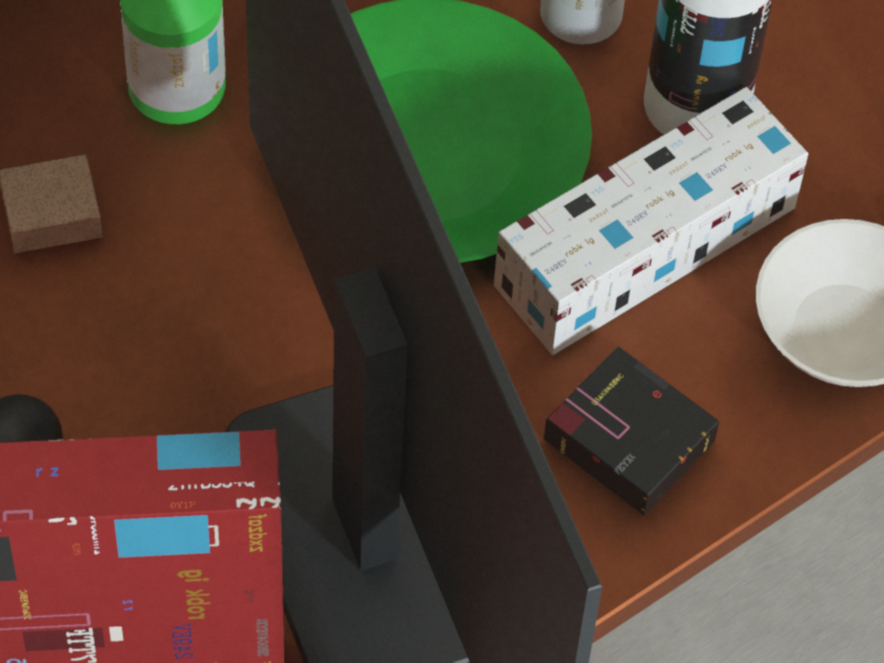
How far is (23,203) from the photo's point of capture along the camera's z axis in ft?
6.858

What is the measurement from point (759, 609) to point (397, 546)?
1114mm

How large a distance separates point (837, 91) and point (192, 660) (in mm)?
662

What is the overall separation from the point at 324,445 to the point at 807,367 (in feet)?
1.062

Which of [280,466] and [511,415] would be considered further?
[280,466]

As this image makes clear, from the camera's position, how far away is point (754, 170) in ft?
6.805

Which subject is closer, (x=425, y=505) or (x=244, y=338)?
(x=425, y=505)

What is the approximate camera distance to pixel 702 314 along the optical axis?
2.095 m

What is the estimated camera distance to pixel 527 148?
2.154 metres

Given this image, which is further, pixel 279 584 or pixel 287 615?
pixel 287 615

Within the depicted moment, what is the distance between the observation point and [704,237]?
2.082m

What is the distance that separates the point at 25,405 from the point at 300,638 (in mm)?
234

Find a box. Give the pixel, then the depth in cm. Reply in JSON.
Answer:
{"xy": [50, 204], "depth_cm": 209.1}

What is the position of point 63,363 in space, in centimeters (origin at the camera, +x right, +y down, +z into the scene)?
(-25.4, 2.1, 205.8)

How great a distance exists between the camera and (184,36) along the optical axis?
207.6 cm

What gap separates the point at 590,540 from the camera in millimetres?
2002

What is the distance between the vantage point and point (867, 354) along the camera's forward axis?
2078 mm

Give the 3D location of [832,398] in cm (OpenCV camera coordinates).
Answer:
(26.3, 4.5, 206.4)
